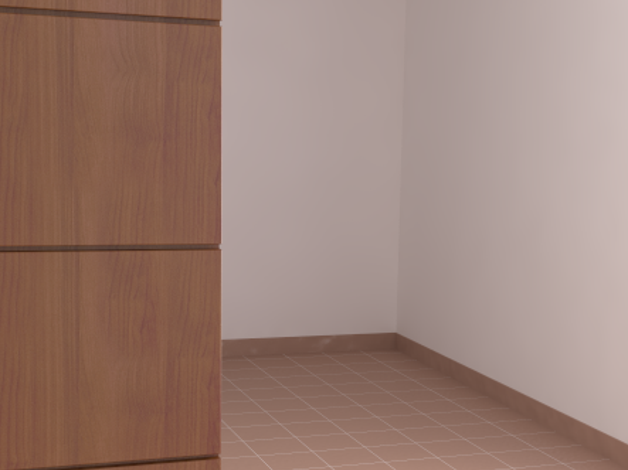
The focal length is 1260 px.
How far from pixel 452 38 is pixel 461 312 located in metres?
1.46

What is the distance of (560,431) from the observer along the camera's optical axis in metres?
5.64

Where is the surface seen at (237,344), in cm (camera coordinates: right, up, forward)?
(-44, -63, 731)

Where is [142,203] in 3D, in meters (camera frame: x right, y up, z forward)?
(-0.30, 0.05, 2.30)

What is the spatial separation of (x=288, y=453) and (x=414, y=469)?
1.84 feet

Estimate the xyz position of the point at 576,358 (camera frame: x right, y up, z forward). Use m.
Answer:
(1.17, -0.55, 5.53)

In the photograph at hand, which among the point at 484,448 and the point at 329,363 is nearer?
the point at 484,448

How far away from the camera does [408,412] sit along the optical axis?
6.02 m

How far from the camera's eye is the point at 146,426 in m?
2.35

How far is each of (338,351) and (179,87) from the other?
5.29m

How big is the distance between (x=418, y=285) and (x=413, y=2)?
1.62 meters

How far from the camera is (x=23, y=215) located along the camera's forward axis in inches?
88.3

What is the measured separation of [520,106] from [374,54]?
1555mm

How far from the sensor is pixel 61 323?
228 cm

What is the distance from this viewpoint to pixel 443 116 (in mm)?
6922

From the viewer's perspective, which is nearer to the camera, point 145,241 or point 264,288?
point 145,241

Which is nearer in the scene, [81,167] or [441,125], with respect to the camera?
[81,167]

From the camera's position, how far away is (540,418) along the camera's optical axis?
19.1ft

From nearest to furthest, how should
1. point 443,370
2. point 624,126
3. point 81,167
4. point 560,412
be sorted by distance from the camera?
1. point 81,167
2. point 624,126
3. point 560,412
4. point 443,370

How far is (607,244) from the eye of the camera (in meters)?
5.28

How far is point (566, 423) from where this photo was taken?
18.4ft

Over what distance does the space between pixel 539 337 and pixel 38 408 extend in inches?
154

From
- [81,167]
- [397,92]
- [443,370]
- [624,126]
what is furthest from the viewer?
[397,92]
